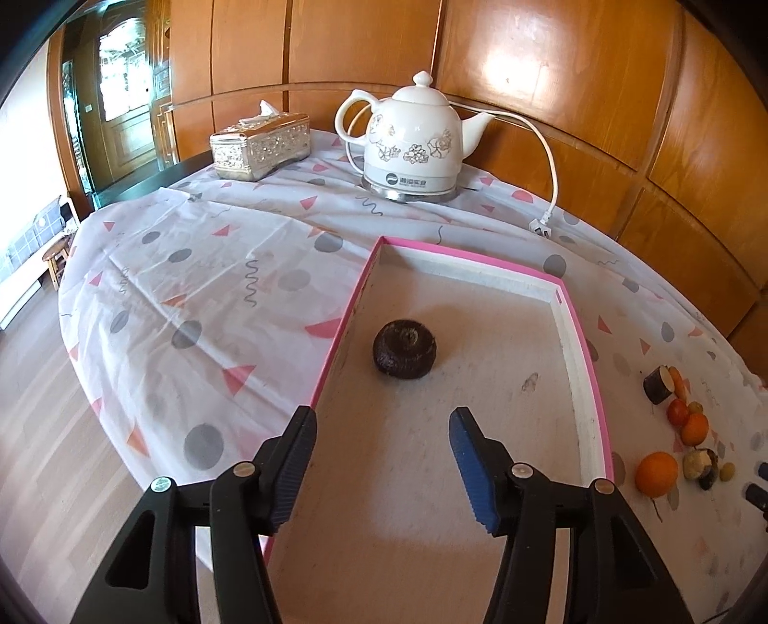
If you read the image row by row starting at the top edge, which of the white ceramic kettle @ [417, 141] or the dark brown round fruit @ [403, 345] comes up first?
the white ceramic kettle

If a ripple spread out evenly in all directions from the camera, which object would it pass second, the dark brown round fruit @ [403, 345] or the white ceramic kettle @ [417, 141]?
the white ceramic kettle

If this photo were converted to a disparity image with closer points shown lighter, which would be lighter, the white ceramic kettle @ [417, 141] or the dark brown round fruit @ [403, 345]?
the dark brown round fruit

Taking image rows numbered from the bottom, is the row of the dark brown round fruit @ [403, 345] minus the row of the white ceramic kettle @ [417, 141] positive or negative?
negative

